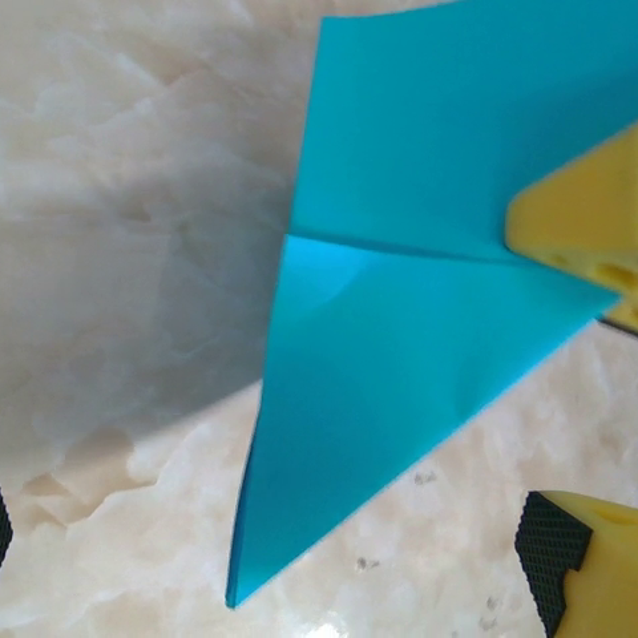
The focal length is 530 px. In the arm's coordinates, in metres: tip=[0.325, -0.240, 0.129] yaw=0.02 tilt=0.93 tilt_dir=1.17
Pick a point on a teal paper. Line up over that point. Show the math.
Teal paper: at (410, 318)
Spot straight below the gripper: (108, 517)
Error right in the picture ~ 0.048 m
Error up in the picture ~ 0.049 m
Picture right, in the arm's axes = (cos(yaw), sin(yaw)) = (cos(0.02), sin(0.02)) = (1.000, 0.020)
Picture up, in the arm's axes = (-sin(yaw), cos(yaw)) = (-0.020, 1.000)
Move = error right * picture right + error up * picture up = 0.048 * (1.000, 0.020) + 0.049 * (-0.020, 1.000) = (0.047, 0.050) m
Target = tip + move = (0.325, -0.240) + (0.047, 0.050) = (0.372, -0.190) m
Distance to move = sqrt(0.047**2 + 0.050**2) = 0.069 m
Lined up before moving (within 0.02 m)? 0.069 >= 0.02, so no
